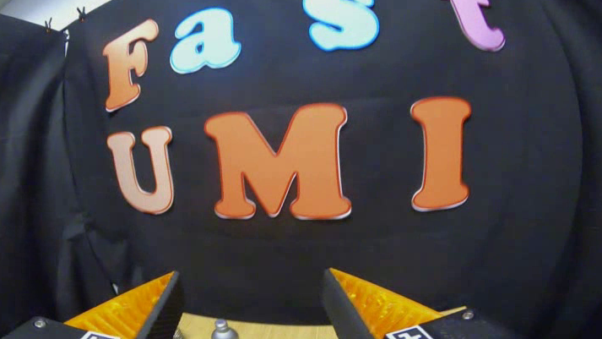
Q: How far is the spot at x=280, y=32 from me, looking through this camera, in inches? Tell me briefly.
A: The spot at x=280, y=32 has a depth from the camera of 25.6 inches.
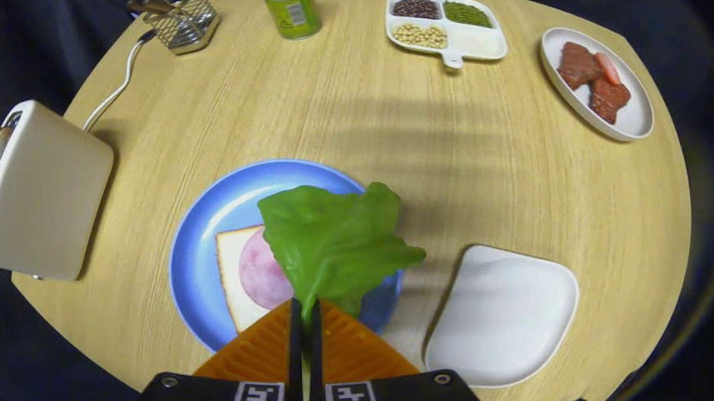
Q: How far is the spot at x=357, y=358 from me, looking through this camera, in inches? Tell me briefly.
A: The spot at x=357, y=358 has a depth from the camera of 3.7 inches.
